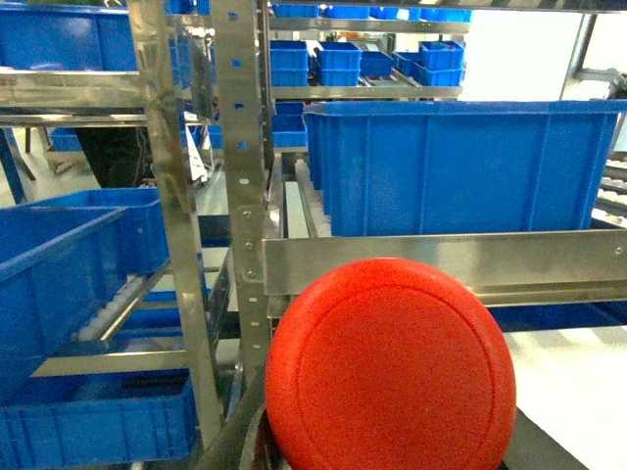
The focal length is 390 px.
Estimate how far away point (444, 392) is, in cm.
6.3
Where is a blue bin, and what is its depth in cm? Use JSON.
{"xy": [144, 245], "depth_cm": 91.9}
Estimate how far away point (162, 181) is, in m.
0.51
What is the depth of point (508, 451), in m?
0.06
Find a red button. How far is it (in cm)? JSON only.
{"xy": [390, 371], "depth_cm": 6.4}
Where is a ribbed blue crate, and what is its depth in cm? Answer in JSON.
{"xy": [40, 307], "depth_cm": 55.4}
